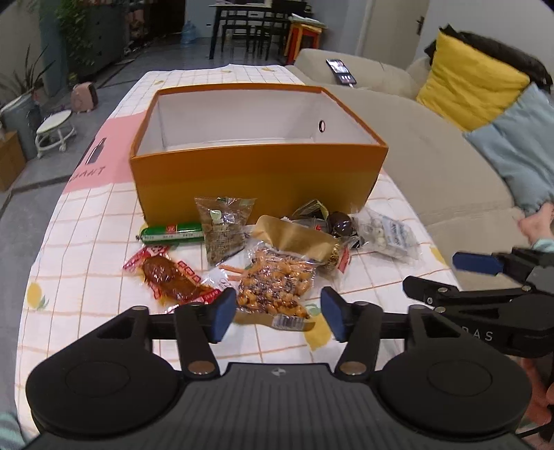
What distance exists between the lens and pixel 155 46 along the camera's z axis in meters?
3.36

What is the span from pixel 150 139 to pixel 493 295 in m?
0.39

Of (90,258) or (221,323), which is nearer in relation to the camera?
(221,323)

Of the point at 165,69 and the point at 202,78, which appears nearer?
the point at 202,78

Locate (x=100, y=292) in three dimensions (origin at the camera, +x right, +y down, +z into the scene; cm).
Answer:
(-20.0, 6.7, 23.6)

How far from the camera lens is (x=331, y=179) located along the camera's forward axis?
0.30 m

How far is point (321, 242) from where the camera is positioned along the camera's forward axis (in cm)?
26.4

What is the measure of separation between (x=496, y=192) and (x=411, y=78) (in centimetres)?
86.3

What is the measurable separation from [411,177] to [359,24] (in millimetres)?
2407

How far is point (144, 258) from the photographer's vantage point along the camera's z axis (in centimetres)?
27.2

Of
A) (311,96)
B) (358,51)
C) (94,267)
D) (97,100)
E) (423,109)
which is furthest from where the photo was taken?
(358,51)

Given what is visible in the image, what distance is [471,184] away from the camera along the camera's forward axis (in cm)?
51.0

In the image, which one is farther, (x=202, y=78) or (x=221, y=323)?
(x=202, y=78)

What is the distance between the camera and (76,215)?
0.980 ft

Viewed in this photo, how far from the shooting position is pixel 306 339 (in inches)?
9.52

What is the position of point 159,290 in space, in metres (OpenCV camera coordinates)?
(-0.124, 0.060, 0.246)

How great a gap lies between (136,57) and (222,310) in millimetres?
4333

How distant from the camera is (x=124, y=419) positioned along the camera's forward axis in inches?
1.44

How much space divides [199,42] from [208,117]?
14.873 feet

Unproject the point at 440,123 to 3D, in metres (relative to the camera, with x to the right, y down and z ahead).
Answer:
(0.595, -0.402, 0.756)

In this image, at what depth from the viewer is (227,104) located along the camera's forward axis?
1.309 feet

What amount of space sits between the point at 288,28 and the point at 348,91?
258.3cm

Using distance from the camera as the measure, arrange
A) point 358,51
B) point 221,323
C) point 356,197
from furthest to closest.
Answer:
point 358,51, point 356,197, point 221,323
